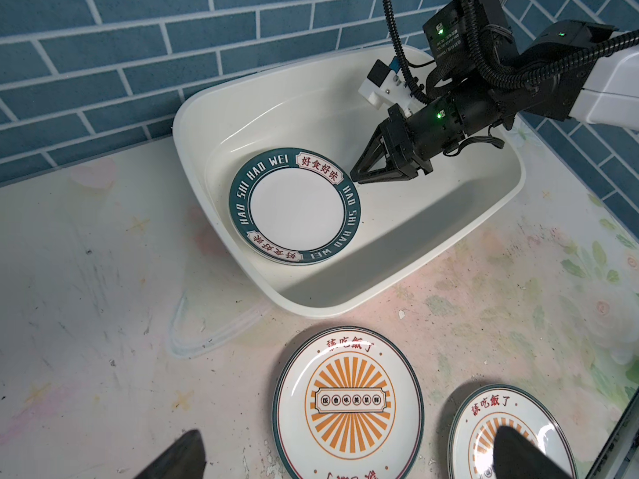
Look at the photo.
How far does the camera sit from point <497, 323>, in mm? 417 mm
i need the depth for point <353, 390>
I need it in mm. 349 mm
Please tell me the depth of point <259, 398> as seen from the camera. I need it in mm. 336 mm
